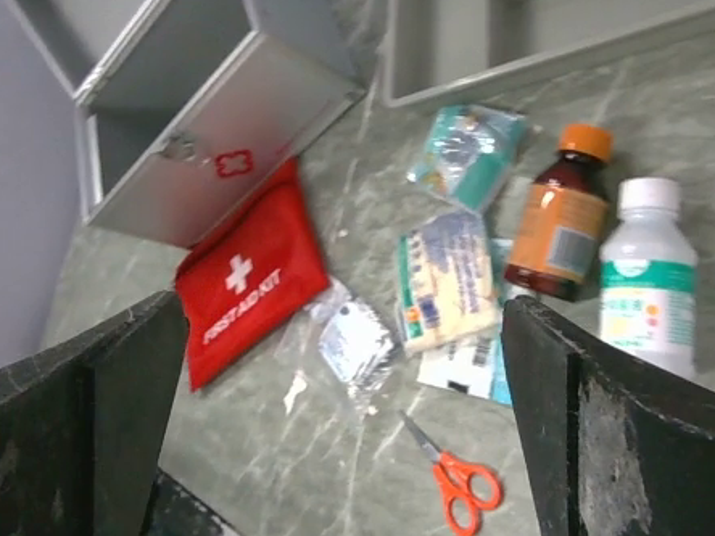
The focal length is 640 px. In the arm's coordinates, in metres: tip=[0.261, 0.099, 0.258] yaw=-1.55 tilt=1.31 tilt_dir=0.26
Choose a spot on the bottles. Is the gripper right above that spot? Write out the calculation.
Bottles: at (561, 213)
Where the gripper would land: (683, 373)
Offset right in the image ≈ -0.038 m
Offset up in the image ≈ 0.086 m
Image right, in the arm's axes = (cos(yaw), sin(yaw)) = (cos(-1.55), sin(-1.55)) = (0.021, -1.000)
Image up, in the arm's axes = (-sin(yaw), cos(yaw)) = (1.000, 0.021)
Move = offset right × image right + offset up × image up = -0.038 × (0.021, -1.000) + 0.086 × (1.000, 0.021) = (0.085, 0.040) m
New position = tip + move = (0.261, 0.099) + (0.085, 0.040) = (0.346, 0.139) m
Distance to move = √(0.085² + 0.040²) = 0.094 m
Lined up (within 0.02 m)? 0.094 ≥ 0.02, so no
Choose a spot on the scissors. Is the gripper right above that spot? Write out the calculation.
Scissors: at (462, 482)
Where the gripper would land: (683, 373)
Offset right in the image ≈ -0.136 m
Offset up in the image ≈ -0.057 m
Image right, in the arm's axes = (cos(yaw), sin(yaw)) = (cos(-1.55), sin(-1.55)) = (0.021, -1.000)
Image up, in the arm's axes = (-sin(yaw), cos(yaw)) = (1.000, 0.021)
Move = offset right × image right + offset up × image up = -0.136 × (0.021, -1.000) + (-0.057) × (1.000, 0.021) = (-0.060, 0.135) m
New position = tip + move = (0.261, 0.099) + (-0.060, 0.135) = (0.201, 0.234) m
Distance to move = √((-0.060)² + 0.135²) = 0.148 m
Lined up (within 0.02 m)? 0.148 ≥ 0.02, so no
